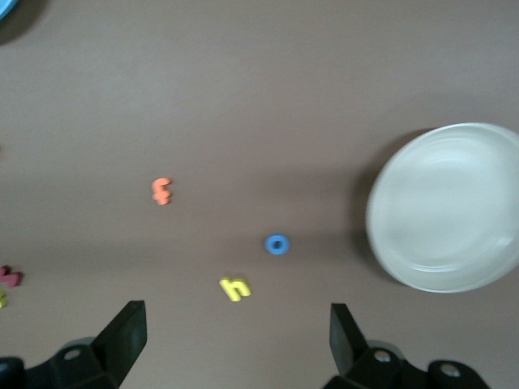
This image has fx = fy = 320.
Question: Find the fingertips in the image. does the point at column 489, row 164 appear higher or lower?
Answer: Higher.

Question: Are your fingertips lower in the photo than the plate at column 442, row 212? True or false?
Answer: True.

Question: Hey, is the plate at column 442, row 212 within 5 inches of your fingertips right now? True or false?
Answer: False.

